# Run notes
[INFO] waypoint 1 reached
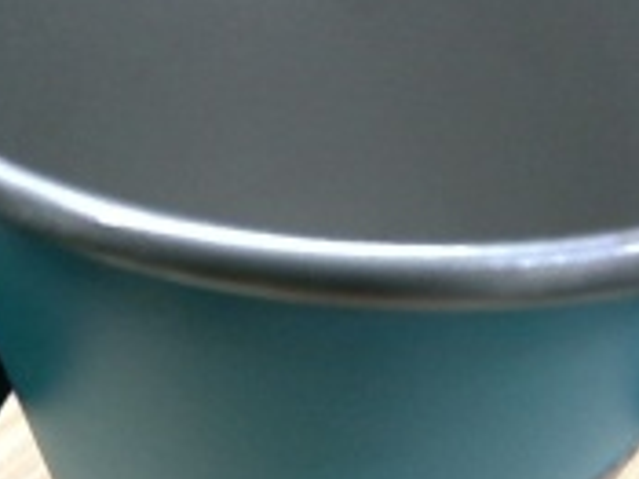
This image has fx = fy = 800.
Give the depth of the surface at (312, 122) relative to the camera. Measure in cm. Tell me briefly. Roughly 11.7 cm from the viewpoint.
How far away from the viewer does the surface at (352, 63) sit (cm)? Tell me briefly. Close to 11.2 cm.
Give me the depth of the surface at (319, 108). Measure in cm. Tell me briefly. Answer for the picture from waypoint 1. 11.6 cm, roughly.
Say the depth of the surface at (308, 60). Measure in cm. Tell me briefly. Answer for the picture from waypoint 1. About 11.2 cm from the camera.
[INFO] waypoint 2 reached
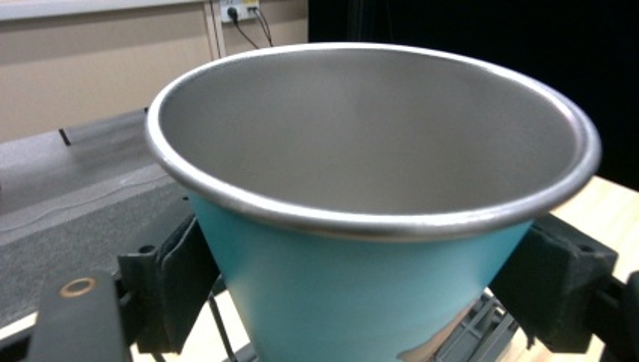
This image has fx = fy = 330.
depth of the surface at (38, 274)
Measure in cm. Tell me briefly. The depth is 108.8 cm.
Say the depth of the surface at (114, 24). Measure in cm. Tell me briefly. The camera is 115.9 cm from the surface at (114, 24).
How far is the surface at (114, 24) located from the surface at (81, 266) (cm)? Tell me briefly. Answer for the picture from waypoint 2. It's about 85.6 cm.
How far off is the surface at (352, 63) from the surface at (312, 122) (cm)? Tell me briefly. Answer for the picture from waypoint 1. I'd say 1.1 cm.
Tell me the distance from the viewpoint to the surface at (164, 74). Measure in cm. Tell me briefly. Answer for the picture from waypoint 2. That's 134.5 cm.
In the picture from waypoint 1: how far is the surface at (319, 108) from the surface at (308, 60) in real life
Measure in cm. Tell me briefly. 0.8 cm
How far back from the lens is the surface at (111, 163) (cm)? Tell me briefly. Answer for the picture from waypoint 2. It's about 162.7 cm away.
